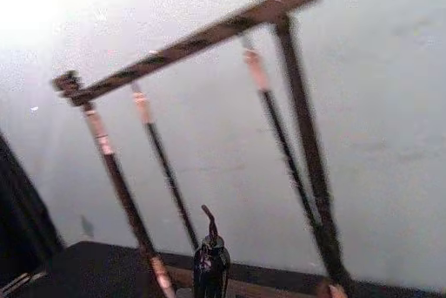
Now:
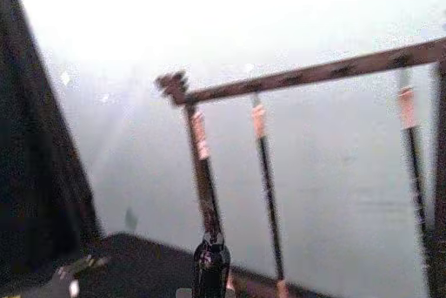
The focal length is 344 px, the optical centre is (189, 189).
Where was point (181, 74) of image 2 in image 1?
[71, 73]
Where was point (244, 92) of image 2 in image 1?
[126, 81]
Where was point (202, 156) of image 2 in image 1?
[106, 151]
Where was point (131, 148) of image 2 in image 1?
[69, 154]
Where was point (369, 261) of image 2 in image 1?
[303, 229]
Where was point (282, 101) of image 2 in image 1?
[191, 83]
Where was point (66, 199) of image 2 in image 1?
[19, 216]
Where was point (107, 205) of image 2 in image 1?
[62, 216]
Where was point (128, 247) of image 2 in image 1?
[86, 254]
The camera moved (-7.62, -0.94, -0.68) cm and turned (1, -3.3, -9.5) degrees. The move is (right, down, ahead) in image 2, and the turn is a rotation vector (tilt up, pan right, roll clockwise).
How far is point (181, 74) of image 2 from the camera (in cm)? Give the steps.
Match in image 1: (71, 73)
Lens distortion: small
Without the rotation = (71, 73) rotated by (-1, 3.3, 9.5) degrees = (113, 66)
Shift in x = 113 - 181 = -68 px
Pixels from centre = 113 - 189 = -76 px
Depth = (focal length × move right - pixels from centre × move ahead) / shift = (344 × (-7.62) - (-76) × (-0.68)) / (-68) = (-2621.28 - 51.68) / (-68) = -2672.96 / (-68) = 39.3 cm
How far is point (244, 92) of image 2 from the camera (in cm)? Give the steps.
Match in image 1: (126, 81)
Lens distortion: small
Without the rotation = (126, 81) rotated by (-1, 3.3, 9.5) degrees = (164, 81)
Shift in x = 164 - 244 = -80 px
Pixels from centre = 164 - 189 = -25 px
Depth = (focal length × move right - pixels from centre × move ahead) / shift = (344 × (-7.62) - (-25) × (-0.68)) / (-80) = (-2621.28 - 17) / (-80) = -2638.28 / (-80) = 33.0 cm
